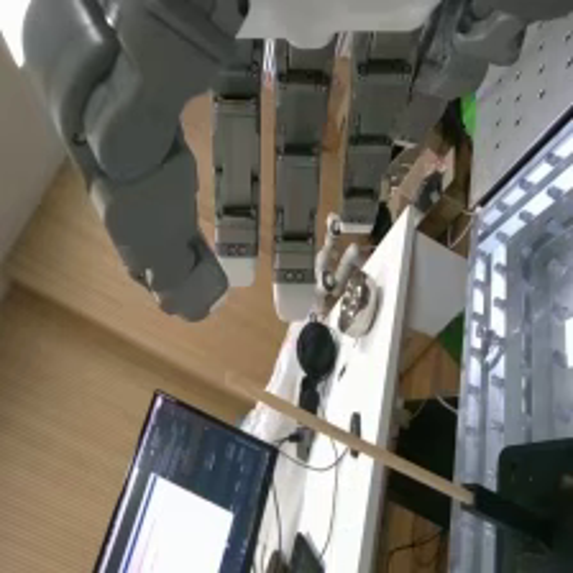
- the black holder at x=512, y=510 → the thin wooden chopstick at x=351, y=438 length: 0.09 m.
- more remote of the black holder at x=512, y=510 and pixel x=3, y=195: Pixel x=3, y=195.
- pixel x=37, y=374 camera depth: 2.42 m.
- distance from pixel x=333, y=136 to pixel x=37, y=374: 2.88 m.
- Euclidean distance pixel x=318, y=528 to pixel x=126, y=410: 2.18 m.
- pixel x=126, y=410 z distance from camera: 2.46 m.
